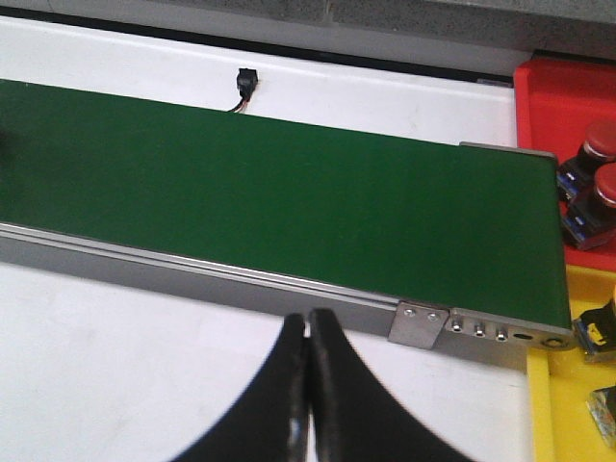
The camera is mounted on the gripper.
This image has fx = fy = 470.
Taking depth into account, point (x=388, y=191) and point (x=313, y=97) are 20.5 centimetres apart.
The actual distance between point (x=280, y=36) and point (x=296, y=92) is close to 8.1 centimetres.
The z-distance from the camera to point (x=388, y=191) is 36.8 centimetres.
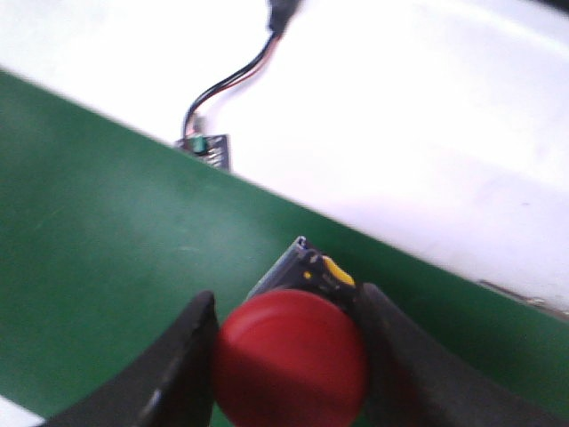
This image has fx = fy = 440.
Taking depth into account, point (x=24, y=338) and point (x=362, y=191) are 20.5 centimetres apart.
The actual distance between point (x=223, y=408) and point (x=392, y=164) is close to 21.5 centimetres.
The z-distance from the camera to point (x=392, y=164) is 28.0 centimetres.
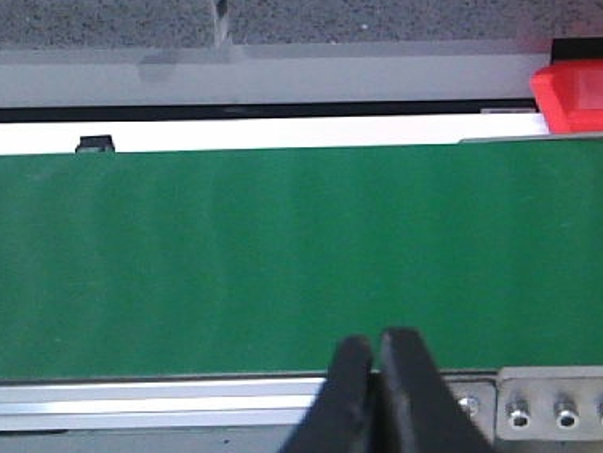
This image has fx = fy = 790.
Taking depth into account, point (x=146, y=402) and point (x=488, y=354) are 11.1 centimetres apart.
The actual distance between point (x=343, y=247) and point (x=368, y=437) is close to 22.3 centimetres.
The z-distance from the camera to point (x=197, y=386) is 25.8 centimetres.
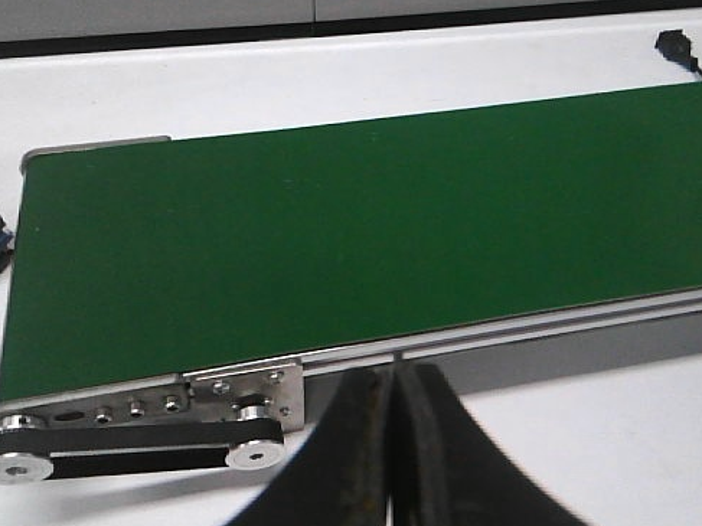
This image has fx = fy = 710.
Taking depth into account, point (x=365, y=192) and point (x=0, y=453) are 20.6 centimetres apart.
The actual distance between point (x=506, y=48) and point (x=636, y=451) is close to 34.5 centimetres.
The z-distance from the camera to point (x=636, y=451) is 36.5 centimetres.
